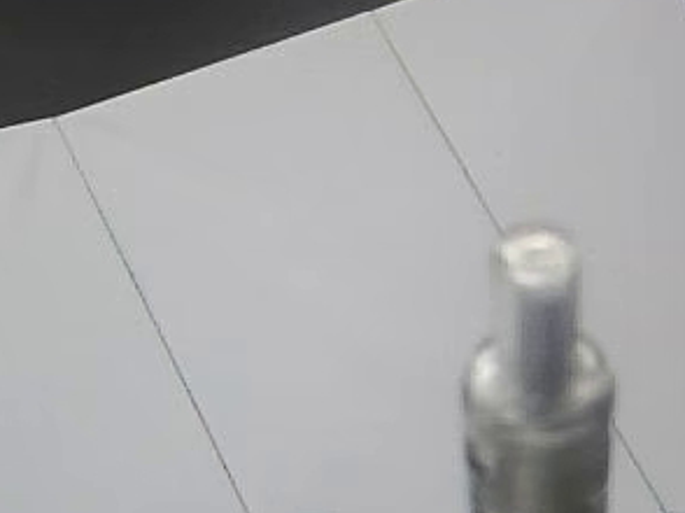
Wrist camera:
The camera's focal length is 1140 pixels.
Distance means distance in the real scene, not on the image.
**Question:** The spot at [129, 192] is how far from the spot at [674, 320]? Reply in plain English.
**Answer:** ~57.3 cm

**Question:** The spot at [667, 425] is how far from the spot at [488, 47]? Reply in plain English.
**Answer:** ~46.8 cm

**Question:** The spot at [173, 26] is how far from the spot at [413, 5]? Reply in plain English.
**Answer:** ~32.0 cm

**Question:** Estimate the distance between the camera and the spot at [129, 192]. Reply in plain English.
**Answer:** Depth: 114.6 cm.

